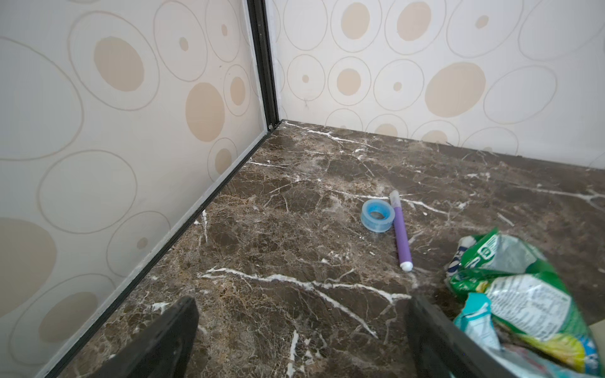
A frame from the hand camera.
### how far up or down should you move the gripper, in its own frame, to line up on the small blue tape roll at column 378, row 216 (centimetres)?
You'd move 10 cm down.

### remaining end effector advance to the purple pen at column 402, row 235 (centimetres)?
18 cm forward.

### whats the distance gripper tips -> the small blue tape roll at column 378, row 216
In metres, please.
Something like 0.28 m.

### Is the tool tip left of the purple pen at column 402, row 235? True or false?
true

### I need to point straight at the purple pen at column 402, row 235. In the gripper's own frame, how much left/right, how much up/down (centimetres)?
It's 15 cm right and 10 cm down in the gripper's frame.

